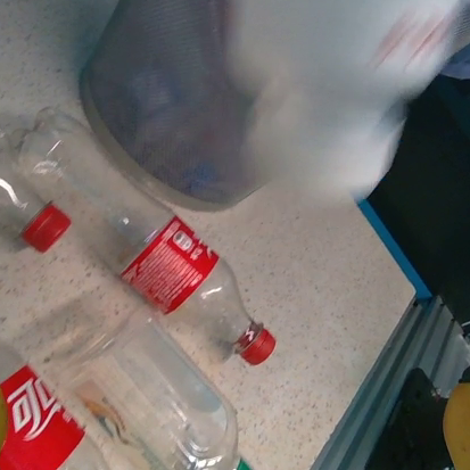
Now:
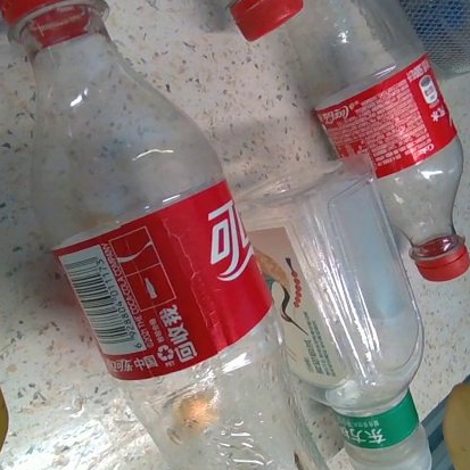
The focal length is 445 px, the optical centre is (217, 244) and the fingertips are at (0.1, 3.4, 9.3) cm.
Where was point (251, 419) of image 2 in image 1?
out of view
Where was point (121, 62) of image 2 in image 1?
out of view
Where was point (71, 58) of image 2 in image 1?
out of view
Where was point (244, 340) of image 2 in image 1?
out of view
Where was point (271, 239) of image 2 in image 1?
[89, 389]
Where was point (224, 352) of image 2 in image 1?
out of view
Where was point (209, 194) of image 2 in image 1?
[9, 382]
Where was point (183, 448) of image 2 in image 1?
out of view
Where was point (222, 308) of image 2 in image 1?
[33, 459]
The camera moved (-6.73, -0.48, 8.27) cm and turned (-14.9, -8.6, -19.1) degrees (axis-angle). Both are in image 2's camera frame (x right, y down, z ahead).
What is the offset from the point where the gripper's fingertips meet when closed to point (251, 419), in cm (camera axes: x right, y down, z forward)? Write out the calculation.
Match in image 1: out of view, so can't triangulate
Depth by eye: about 13.9 cm
Right of the camera = (x - centre x) * depth / focal length = (251 - 217) * 13.9 / 445 = 1.1 cm
Down from the camera = (y - centre y) * depth / focal length = (419 - 244) * 13.9 / 445 = 5.5 cm
From the fingertips = (right, down, depth) - fingertips = (1.1, 5.5, 13.9) - (0.1, 3.4, 9.3) = (1.0, 2.1, 4.6) cm
Between the fingers? no
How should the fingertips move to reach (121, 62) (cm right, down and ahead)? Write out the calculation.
Match in image 1: out of view, so can't triangulate
Depth by eye: about 13.9 cm
Right of the camera = (x - centre x) * depth / focal length = (121 - 217) * 13.9 / 445 = -3.0 cm
Down from the camera = (y - centre y) * depth / focal length = (62 - 244) * 13.9 / 445 = -5.7 cm
From the fingertips = (right, down, depth) - fingertips = (-3.0, -5.7, 13.9) - (0.1, 3.4, 9.3) = (-3.1, -9.1, 4.6) cm
Between the fingers? no
